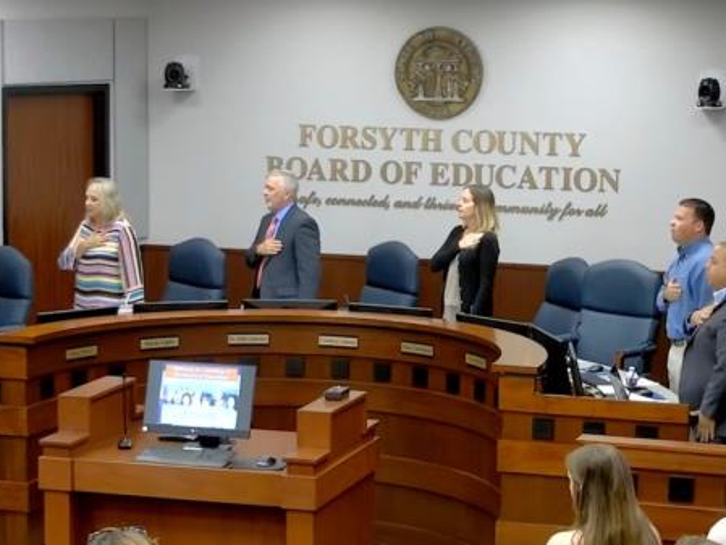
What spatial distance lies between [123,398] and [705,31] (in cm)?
601

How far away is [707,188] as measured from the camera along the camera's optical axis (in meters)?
11.8

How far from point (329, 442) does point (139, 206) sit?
21.0 ft

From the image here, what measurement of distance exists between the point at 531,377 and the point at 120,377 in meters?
1.80

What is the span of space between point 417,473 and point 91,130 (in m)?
4.94

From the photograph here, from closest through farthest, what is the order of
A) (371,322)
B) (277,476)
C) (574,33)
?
(277,476) → (371,322) → (574,33)

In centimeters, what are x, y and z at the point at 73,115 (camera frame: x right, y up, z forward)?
(-206, 111, 1211)

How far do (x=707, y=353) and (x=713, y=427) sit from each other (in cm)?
35

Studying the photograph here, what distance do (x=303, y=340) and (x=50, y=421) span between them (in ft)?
4.71

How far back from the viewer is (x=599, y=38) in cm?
1188

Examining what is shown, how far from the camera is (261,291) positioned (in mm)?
9726

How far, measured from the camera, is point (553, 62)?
471 inches

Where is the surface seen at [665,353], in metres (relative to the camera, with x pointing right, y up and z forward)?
(2.09, -0.56, 11.71)

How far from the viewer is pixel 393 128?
1227 cm

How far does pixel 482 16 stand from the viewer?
1204 cm

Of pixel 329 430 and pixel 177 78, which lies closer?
pixel 329 430

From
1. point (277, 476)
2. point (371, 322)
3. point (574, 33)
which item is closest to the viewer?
point (277, 476)

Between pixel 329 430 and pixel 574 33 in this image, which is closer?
pixel 329 430

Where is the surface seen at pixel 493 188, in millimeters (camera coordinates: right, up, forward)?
(935, 600, 12130)

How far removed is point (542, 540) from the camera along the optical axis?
7.26 metres

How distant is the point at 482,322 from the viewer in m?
8.35

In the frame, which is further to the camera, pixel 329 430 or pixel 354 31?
pixel 354 31

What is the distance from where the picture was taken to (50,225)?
39.2ft
